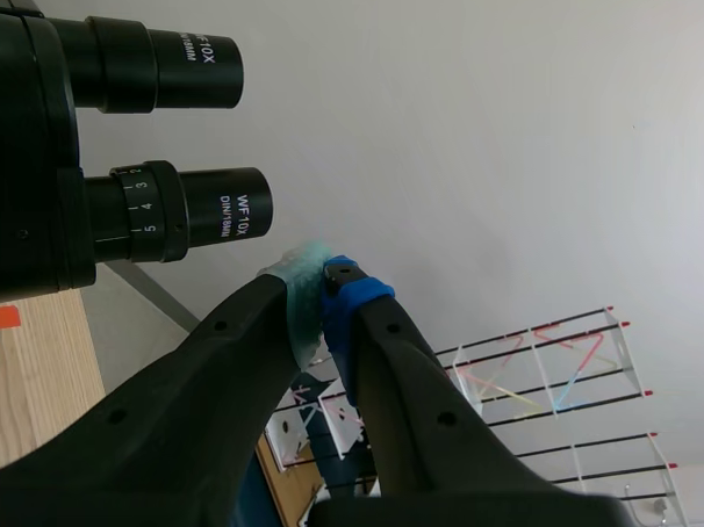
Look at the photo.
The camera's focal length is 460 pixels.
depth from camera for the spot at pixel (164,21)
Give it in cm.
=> 90.5 cm.
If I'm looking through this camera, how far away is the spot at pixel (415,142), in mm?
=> 1001 mm.
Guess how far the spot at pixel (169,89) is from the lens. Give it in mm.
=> 164 mm.
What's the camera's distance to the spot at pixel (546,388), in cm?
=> 135.7 cm.
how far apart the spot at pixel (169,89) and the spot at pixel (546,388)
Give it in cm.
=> 143.2 cm.
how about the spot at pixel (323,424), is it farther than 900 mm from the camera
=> Yep.
